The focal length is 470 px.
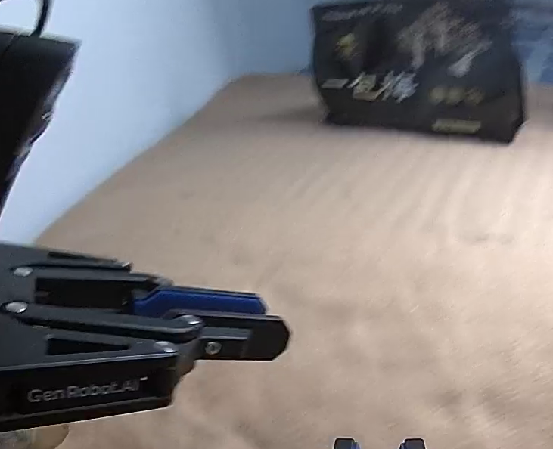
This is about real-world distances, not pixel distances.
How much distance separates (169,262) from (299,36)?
2.249 ft

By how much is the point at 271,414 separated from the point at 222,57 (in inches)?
26.23

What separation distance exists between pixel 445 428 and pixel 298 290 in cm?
14.3

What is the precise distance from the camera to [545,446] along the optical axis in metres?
0.17

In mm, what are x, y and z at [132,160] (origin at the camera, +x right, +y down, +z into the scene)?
(-203, -96, 635)

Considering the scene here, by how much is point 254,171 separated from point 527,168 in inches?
10.58

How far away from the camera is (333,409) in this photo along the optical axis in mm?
224

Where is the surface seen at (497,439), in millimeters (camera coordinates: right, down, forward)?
(101, 97, 180)

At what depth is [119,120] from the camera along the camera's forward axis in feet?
2.07

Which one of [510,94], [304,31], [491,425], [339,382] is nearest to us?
[491,425]

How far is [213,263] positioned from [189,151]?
0.880 ft

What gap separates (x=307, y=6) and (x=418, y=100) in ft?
1.88

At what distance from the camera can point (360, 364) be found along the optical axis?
0.24m

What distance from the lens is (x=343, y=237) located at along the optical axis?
34.7 cm

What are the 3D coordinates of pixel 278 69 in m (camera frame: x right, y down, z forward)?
(-0.007, -0.306, 0.887)

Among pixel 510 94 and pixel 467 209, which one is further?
pixel 510 94

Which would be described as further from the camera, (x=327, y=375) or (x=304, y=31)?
(x=304, y=31)

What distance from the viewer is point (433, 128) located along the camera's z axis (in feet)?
1.53

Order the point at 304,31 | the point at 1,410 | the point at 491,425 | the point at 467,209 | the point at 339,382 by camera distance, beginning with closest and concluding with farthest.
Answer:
the point at 1,410 → the point at 491,425 → the point at 339,382 → the point at 467,209 → the point at 304,31

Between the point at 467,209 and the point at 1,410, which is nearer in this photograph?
the point at 1,410

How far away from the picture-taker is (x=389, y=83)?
48.2cm

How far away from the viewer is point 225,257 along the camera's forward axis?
370 mm

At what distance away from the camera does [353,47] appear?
1.628ft
